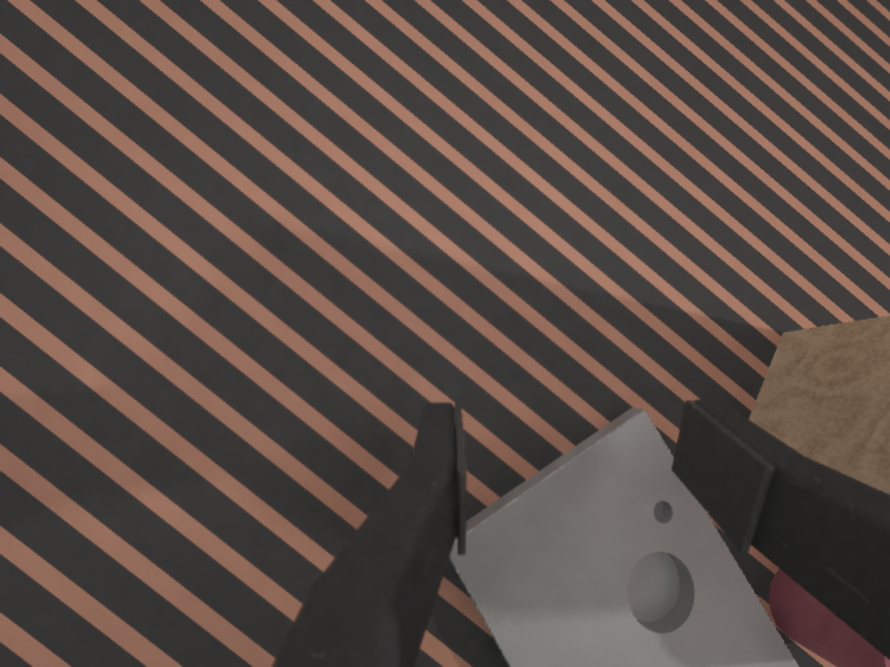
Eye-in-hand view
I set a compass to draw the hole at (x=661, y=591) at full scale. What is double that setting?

~0.026 metres

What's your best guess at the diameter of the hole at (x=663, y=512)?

~0.008 metres

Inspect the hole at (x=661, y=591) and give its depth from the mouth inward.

~0.007 metres

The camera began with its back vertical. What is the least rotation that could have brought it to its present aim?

~77 deg

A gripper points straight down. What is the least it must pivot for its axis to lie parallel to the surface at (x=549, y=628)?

~90 deg

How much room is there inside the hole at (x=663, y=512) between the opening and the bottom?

~0.004 metres

